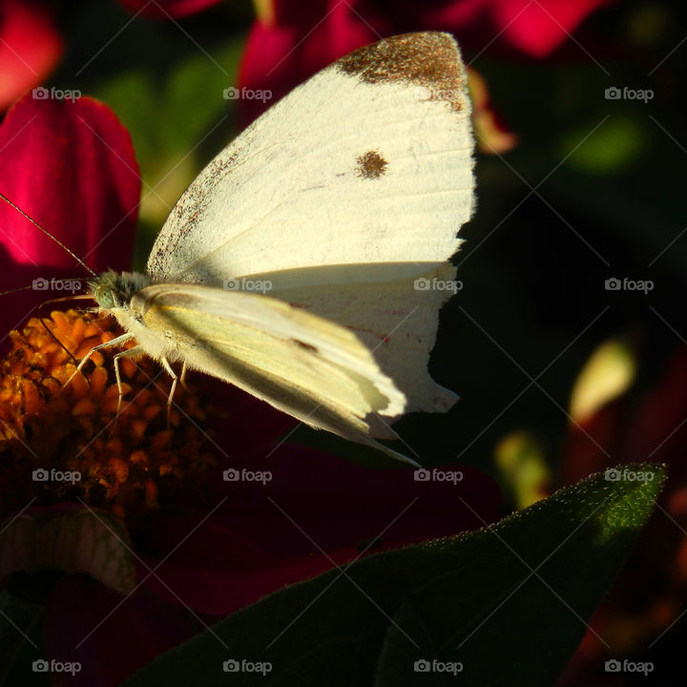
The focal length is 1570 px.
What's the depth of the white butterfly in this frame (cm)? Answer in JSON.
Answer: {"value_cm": 11.0}
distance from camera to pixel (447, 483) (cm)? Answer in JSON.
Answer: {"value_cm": 10.9}
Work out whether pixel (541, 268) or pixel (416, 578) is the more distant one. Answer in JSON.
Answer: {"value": "pixel (541, 268)"}
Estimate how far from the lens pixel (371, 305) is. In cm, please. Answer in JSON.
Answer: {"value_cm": 11.1}
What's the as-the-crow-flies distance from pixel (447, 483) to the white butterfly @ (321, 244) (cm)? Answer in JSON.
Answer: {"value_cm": 1.9}
